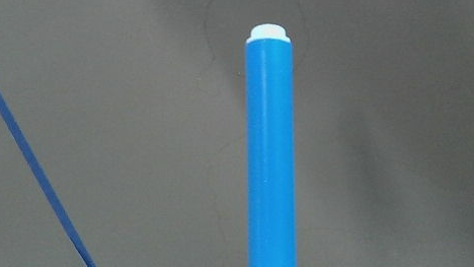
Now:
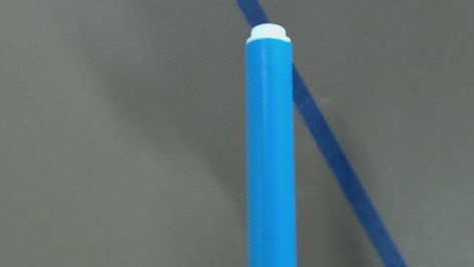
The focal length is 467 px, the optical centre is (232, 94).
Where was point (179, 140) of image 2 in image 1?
out of view
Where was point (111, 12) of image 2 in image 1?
out of view
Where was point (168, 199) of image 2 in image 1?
out of view
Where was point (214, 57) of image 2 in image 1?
out of view
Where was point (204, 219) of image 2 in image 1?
out of view
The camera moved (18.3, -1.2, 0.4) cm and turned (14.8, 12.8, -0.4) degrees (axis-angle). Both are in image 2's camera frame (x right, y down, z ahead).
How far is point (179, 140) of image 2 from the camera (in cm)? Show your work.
Match in image 1: out of view, so can't triangulate
Estimated depth ≈ 25.6 cm
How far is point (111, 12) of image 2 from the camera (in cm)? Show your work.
Match in image 1: out of view, so can't triangulate
Estimated depth ≈ 26.0 cm
